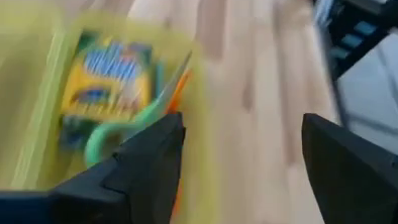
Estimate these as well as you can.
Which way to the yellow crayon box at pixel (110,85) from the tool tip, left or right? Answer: left
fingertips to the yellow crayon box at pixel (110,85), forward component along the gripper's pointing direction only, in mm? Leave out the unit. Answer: 179
